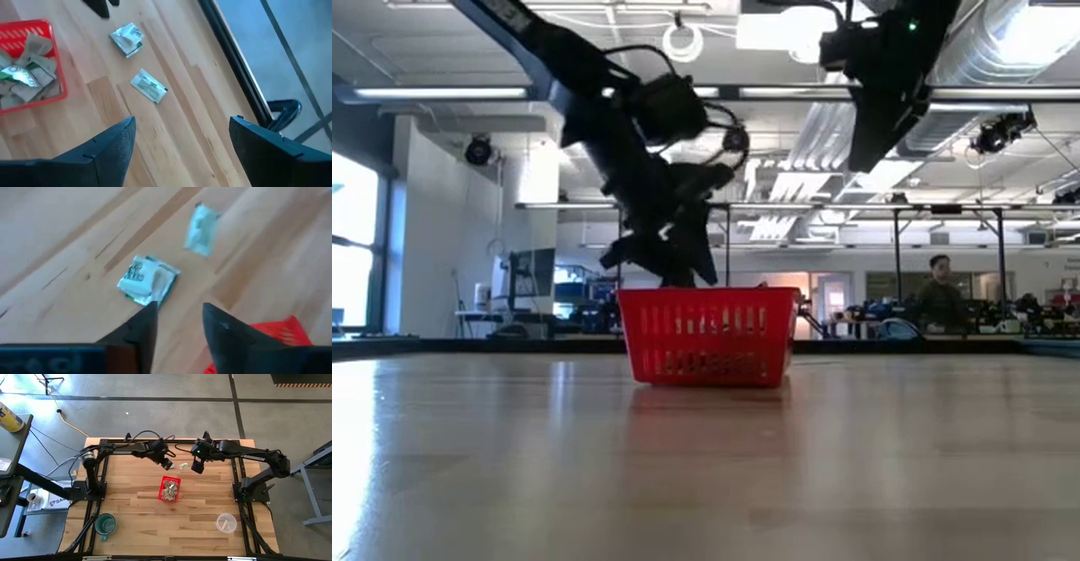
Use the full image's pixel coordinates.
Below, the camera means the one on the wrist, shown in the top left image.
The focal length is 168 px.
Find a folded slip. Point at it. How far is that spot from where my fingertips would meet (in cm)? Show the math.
Where the fingertips would meet: pixel (184, 122), depth: about 10.9 cm
Folded slip: pixel (127, 38), depth: about 30.3 cm
Ahead = object depth - fingertip depth = 30.3 - 10.9 = 19.4 cm
Right of the fingertips: about -8.5 cm
Down from the fingertips: about -11.9 cm
Total distance = sqrt(ahead^2 + right^2 + down^2) = sqrt(19.4^2 + (-8.5)^2 + (-11.9)^2) = 24.3 cm
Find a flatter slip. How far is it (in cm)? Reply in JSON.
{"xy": [149, 86], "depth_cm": 30.7}
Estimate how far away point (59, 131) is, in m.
0.26
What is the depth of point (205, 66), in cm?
34.4
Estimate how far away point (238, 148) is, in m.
0.10
